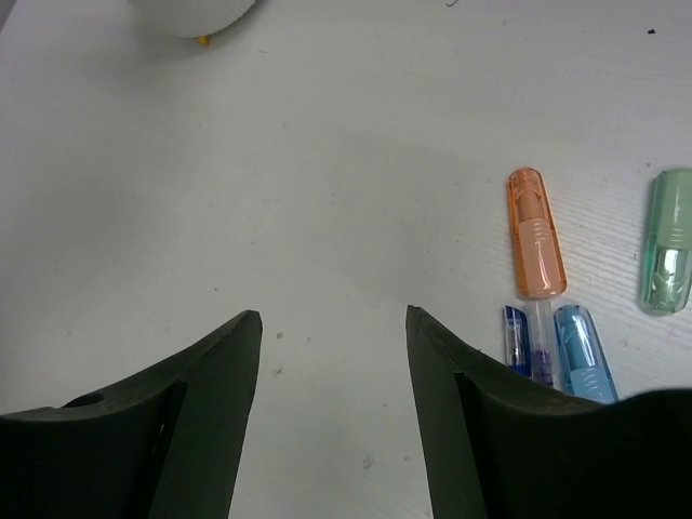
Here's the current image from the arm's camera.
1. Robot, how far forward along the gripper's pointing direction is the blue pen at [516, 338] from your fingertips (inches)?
2.0in along the approach axis.
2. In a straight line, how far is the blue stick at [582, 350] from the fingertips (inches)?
6.7in.
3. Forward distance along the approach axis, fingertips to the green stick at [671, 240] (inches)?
Roughly 3.2in ahead of the tips.
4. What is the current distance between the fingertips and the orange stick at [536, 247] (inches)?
I estimate 6.6in.
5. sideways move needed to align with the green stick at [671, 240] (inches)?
Best guess: 7.4in to the right.
